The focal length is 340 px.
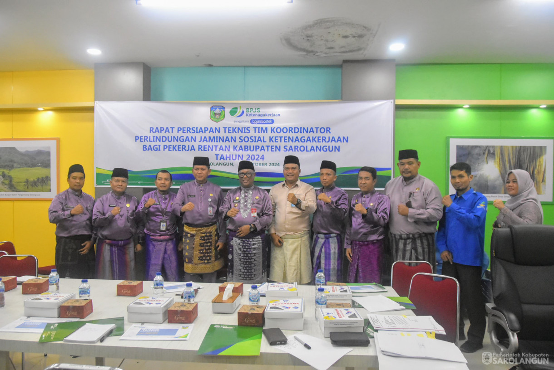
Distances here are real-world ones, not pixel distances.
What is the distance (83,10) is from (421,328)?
379 cm

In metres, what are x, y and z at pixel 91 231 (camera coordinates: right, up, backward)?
(-2.12, -0.54, -3.93)

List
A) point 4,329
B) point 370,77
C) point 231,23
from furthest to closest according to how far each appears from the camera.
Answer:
1. point 370,77
2. point 231,23
3. point 4,329

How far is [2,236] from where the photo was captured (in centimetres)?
502

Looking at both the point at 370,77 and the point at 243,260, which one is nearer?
the point at 243,260

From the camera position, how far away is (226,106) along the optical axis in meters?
4.49

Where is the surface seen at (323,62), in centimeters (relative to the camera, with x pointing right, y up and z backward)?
(62, 163, -457)

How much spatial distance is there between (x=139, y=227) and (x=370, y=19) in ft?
11.0

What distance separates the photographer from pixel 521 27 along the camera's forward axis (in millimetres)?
3516

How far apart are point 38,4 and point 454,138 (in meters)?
4.82

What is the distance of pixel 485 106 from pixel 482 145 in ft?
1.68

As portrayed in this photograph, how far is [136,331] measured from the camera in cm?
177

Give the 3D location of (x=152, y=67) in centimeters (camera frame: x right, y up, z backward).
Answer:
(-175, 165, -483)

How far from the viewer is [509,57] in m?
4.33

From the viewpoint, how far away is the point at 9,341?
1690 mm

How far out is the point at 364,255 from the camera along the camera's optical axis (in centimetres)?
353

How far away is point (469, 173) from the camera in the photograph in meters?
3.23

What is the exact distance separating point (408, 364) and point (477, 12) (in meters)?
3.22

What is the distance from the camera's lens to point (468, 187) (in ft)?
10.8

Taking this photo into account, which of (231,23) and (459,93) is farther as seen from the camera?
(459,93)

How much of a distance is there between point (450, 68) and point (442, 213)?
222 centimetres

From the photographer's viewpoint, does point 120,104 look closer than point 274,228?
No

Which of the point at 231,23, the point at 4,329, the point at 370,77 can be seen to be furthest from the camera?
the point at 370,77
